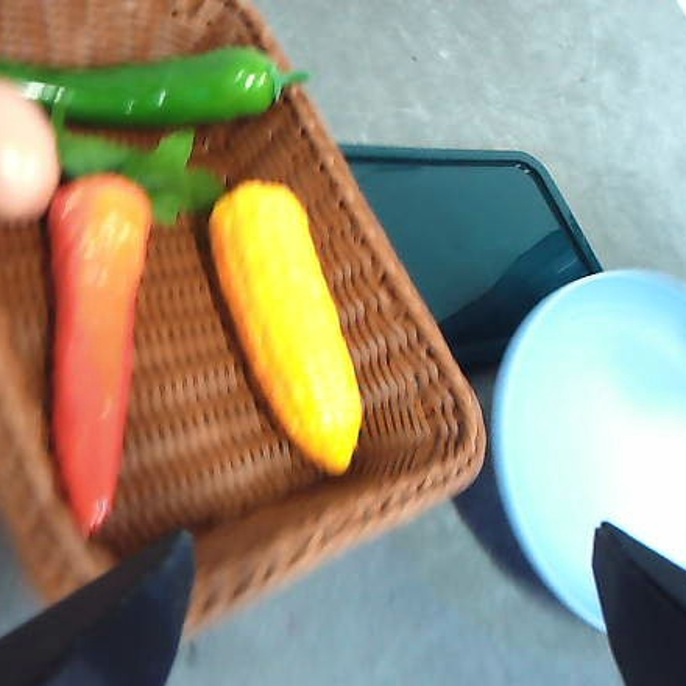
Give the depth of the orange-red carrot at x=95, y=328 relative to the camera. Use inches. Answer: That's 11.0 in.
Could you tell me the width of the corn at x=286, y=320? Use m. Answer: Around 0.047 m across.
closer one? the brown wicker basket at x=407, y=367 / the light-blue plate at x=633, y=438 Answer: The nearer one is the brown wicker basket.
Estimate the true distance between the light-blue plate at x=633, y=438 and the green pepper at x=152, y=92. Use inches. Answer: About 12.9 in.
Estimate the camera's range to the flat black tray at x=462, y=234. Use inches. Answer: The flat black tray at x=462, y=234 sits about 19.4 in away.
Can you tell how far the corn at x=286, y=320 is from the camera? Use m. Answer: About 0.313 m.
